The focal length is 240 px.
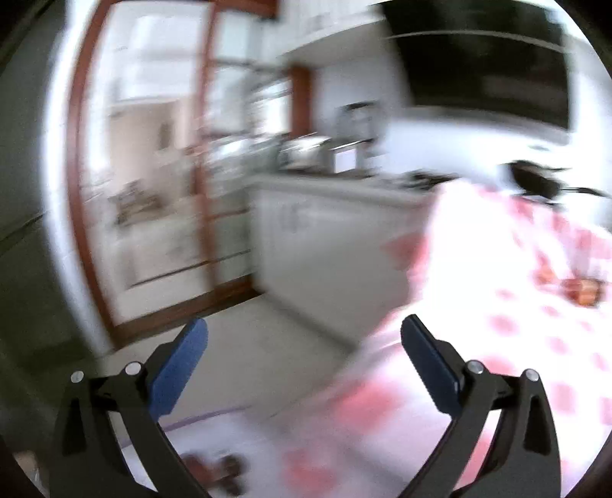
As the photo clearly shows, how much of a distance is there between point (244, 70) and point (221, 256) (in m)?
1.242

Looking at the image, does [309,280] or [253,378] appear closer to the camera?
[253,378]

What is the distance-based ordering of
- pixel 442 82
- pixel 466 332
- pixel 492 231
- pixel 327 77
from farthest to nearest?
pixel 327 77 → pixel 442 82 → pixel 492 231 → pixel 466 332

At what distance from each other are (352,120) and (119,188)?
1342 millimetres

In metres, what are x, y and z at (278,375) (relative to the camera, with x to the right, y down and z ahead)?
(-0.119, 0.536, 0.923)

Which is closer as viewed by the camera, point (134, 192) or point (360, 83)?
point (134, 192)

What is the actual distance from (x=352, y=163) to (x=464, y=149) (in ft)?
1.912

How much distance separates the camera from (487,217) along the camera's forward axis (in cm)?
36.2

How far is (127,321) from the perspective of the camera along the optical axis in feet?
3.642

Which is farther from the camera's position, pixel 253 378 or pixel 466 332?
pixel 253 378

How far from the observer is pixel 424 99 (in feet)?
2.757

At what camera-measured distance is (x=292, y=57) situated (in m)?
1.151

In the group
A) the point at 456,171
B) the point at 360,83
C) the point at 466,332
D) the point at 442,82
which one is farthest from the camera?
the point at 360,83

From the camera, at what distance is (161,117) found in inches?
38.06

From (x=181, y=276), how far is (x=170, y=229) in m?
0.309

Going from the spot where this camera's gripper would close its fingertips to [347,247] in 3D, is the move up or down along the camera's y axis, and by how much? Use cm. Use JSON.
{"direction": "up", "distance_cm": 5.5}

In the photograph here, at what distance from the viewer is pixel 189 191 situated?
1211mm

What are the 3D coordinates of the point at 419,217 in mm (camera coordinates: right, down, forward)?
(167, -52, 316)

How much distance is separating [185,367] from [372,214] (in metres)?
0.768

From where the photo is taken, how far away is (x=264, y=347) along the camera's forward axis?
109.0cm

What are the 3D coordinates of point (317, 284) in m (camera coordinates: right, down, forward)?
(0.055, 0.146, 1.073)

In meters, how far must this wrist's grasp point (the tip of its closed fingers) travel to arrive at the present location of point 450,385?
0.087

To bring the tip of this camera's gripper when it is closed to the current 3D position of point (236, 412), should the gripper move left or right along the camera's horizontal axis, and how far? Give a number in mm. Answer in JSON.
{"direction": "left", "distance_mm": 96}

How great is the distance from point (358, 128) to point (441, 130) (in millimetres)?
461

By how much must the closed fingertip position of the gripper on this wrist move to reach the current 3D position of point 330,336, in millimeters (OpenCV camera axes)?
(126, 392, 1015)

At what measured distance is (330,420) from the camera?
0.148m

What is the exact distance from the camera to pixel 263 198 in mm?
1214
